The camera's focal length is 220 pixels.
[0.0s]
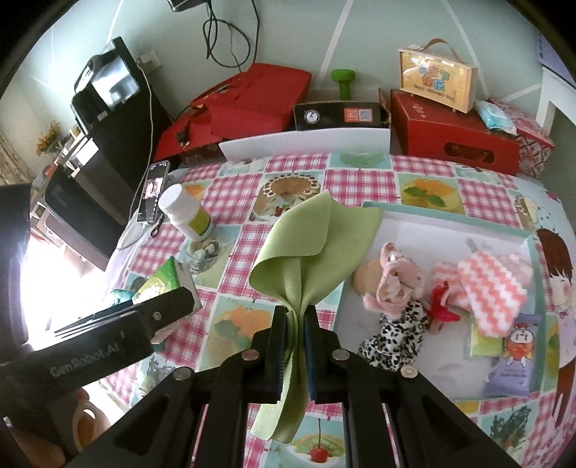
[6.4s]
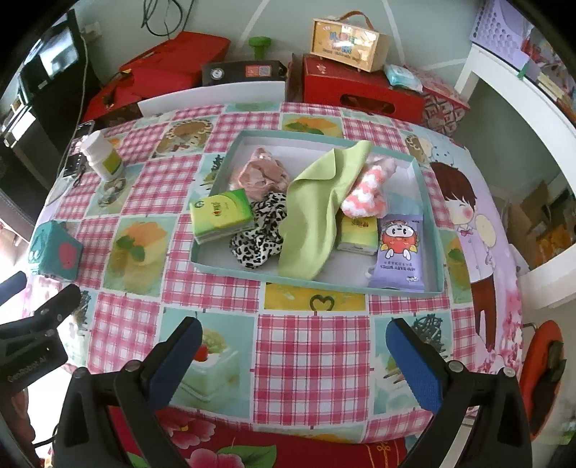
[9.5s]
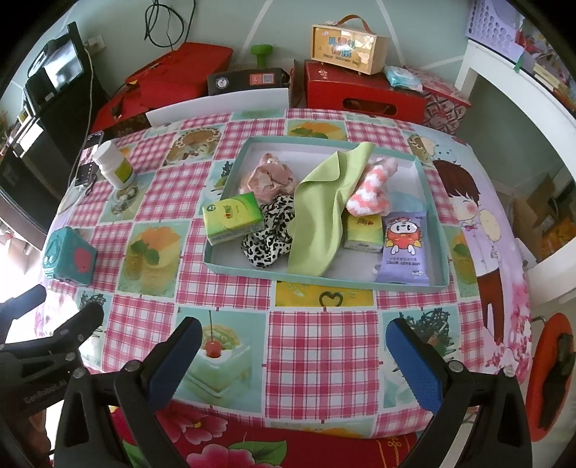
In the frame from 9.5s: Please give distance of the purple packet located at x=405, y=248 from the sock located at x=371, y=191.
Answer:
77 millimetres
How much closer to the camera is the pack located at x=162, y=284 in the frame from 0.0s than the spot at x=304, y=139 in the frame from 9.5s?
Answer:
175 millimetres
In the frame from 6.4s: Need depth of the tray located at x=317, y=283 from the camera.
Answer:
216 millimetres
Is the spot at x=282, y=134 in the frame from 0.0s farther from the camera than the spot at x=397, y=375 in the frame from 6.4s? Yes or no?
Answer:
yes
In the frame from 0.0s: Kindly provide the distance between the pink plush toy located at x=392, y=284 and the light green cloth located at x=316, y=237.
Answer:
113 millimetres
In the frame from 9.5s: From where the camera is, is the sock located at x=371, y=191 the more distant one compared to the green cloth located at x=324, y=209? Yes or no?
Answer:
no
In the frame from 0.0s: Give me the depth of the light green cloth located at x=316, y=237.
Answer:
122 millimetres
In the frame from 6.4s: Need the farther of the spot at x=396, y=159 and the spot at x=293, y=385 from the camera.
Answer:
the spot at x=396, y=159
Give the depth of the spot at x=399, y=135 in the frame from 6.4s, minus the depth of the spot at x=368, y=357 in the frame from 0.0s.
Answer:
173 millimetres
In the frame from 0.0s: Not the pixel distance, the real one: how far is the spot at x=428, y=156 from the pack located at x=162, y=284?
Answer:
523 millimetres
